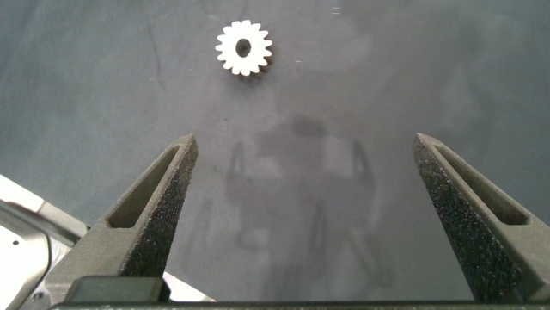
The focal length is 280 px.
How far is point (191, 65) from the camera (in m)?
0.247
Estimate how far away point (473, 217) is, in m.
0.082
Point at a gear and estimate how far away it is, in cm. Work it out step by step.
Location: (243, 46)
Edges: (241, 74), (245, 20)
Size in pixels = sqrt((245 - 241)^2 + (74 - 20)^2) = 54 px
Real size ≈ 4.1 cm
Depth = focal length * real size / size in pixels = 280 * 4.1 / 54 = 21.3 cm
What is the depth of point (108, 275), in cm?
6.3
